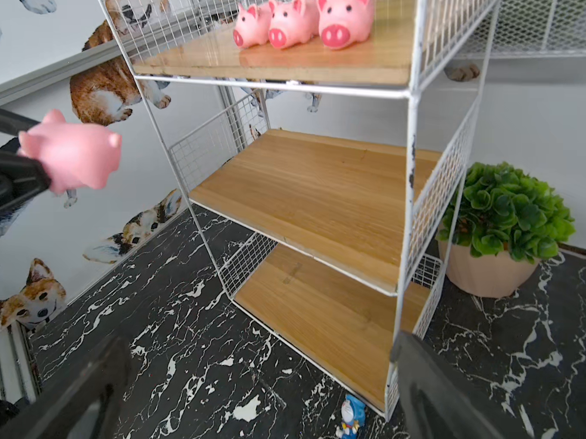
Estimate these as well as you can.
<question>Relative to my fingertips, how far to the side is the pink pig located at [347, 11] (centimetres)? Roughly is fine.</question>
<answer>5 cm to the right</answer>
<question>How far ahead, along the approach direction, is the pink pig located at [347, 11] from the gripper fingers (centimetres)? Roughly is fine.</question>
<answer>13 cm</answer>
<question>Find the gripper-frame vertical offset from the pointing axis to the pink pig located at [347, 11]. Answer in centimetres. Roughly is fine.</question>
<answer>10 cm up</answer>
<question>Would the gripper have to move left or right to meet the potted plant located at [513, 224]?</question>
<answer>Right</answer>
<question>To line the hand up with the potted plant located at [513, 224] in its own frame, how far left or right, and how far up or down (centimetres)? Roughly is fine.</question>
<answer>30 cm to the right, 10 cm down</answer>
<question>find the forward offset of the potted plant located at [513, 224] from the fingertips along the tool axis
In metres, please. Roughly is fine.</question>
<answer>0.23 m</answer>
